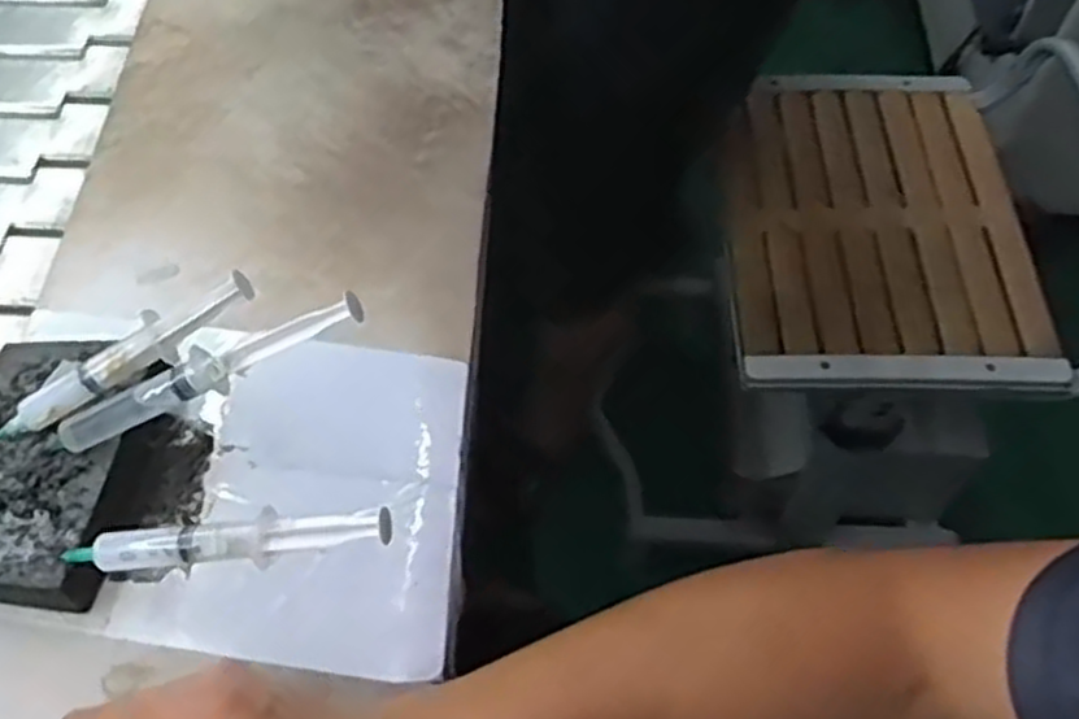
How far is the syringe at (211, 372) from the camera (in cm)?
44.0
